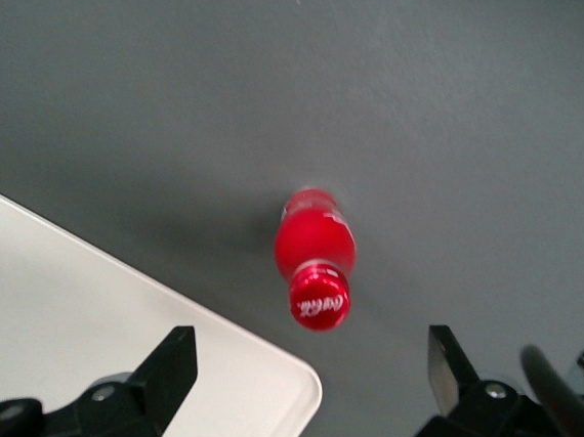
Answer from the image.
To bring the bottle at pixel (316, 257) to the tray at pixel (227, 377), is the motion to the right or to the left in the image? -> left
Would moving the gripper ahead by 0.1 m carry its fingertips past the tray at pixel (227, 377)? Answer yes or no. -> No
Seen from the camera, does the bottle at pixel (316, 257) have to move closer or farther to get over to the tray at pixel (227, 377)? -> farther
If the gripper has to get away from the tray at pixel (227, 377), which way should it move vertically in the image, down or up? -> up
